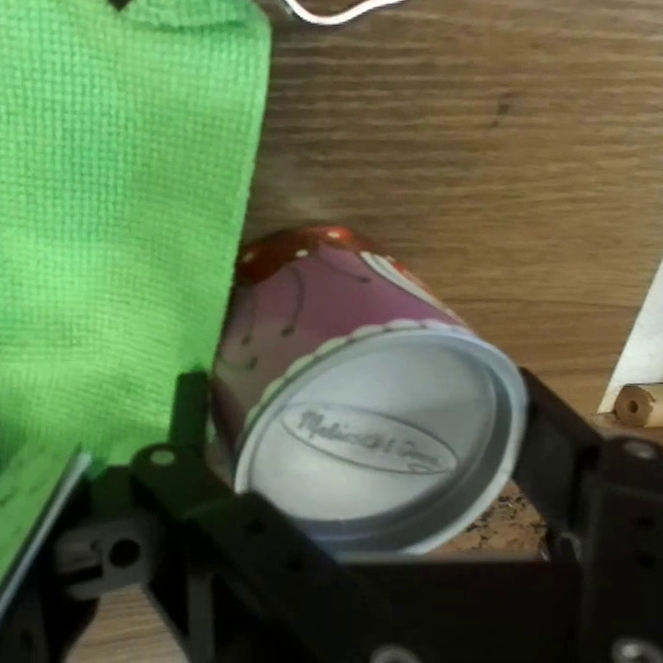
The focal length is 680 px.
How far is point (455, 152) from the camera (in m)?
0.175
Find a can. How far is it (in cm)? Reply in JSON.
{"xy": [372, 399], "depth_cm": 15.4}
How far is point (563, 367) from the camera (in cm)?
22.2
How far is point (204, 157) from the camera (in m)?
0.152
